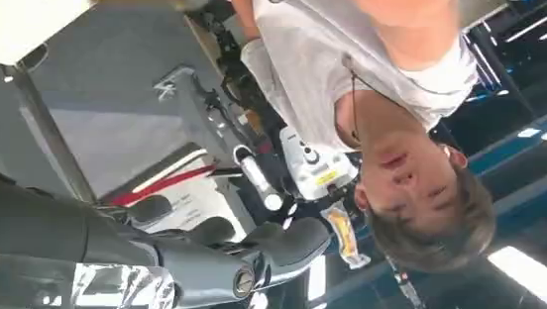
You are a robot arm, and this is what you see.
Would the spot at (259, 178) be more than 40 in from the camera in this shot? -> yes
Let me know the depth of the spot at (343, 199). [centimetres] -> about 215.7 cm
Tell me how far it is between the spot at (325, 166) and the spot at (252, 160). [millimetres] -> about 376 mm
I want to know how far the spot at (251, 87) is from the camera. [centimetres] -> about 229.5 cm
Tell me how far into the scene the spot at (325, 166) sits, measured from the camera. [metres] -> about 2.071 m
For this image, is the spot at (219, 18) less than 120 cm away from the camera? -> no
